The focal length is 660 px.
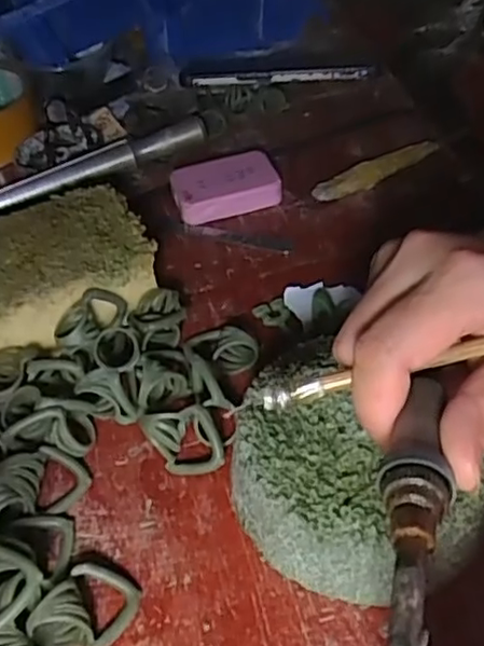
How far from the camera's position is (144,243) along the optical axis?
0.370 meters

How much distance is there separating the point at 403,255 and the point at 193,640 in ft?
0.557

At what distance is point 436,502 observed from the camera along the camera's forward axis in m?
0.200

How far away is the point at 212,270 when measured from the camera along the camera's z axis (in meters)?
0.413

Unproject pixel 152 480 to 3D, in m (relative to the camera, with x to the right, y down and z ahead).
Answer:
(-0.042, 0.073, 0.317)

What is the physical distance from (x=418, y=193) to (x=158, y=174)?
7.40 inches

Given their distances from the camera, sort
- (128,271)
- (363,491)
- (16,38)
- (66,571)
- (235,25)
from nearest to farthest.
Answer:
(363,491)
(66,571)
(128,271)
(16,38)
(235,25)

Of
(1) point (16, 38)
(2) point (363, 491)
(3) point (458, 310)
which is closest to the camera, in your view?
(3) point (458, 310)

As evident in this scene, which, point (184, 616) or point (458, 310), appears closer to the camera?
point (458, 310)

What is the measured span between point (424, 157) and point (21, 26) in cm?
29.9

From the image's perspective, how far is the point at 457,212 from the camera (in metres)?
0.435

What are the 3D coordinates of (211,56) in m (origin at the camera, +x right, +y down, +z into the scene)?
(-0.028, -0.249, 0.601)

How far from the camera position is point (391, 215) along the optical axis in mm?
437

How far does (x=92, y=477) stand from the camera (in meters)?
0.317

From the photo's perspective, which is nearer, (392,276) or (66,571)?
(392,276)

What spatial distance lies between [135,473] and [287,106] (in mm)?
342

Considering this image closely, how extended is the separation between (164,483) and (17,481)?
0.066 metres

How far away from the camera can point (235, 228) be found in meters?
0.442

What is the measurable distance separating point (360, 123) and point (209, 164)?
0.139m

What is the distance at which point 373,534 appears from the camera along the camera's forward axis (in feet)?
0.821

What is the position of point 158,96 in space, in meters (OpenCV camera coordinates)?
(-0.072, -0.198, 0.563)

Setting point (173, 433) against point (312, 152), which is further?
point (312, 152)

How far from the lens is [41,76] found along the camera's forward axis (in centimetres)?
51.6
